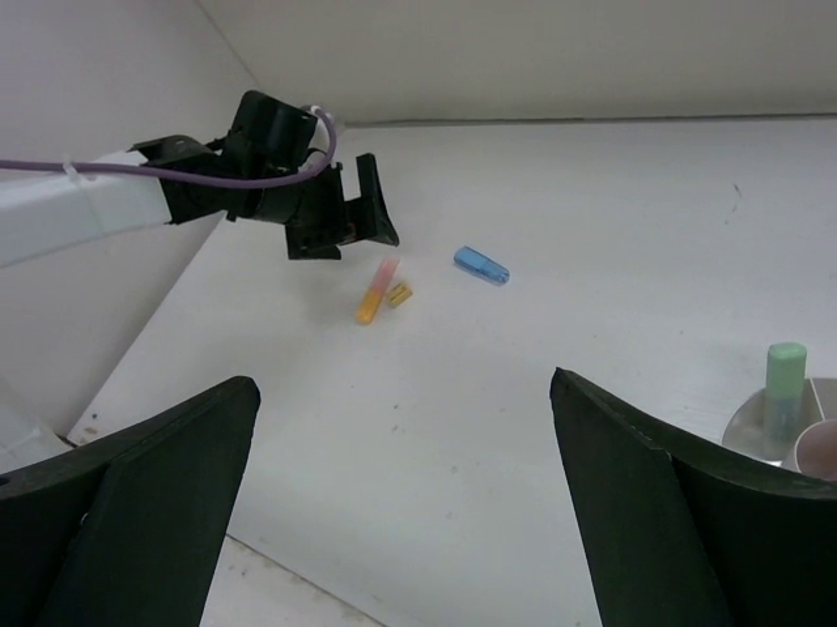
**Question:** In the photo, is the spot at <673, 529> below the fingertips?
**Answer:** yes

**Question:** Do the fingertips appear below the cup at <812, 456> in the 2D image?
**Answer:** no

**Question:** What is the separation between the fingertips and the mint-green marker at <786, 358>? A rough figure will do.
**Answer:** 33 cm

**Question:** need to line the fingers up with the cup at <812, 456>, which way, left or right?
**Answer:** right

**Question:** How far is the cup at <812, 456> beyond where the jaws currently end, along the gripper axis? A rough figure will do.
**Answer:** 7 cm

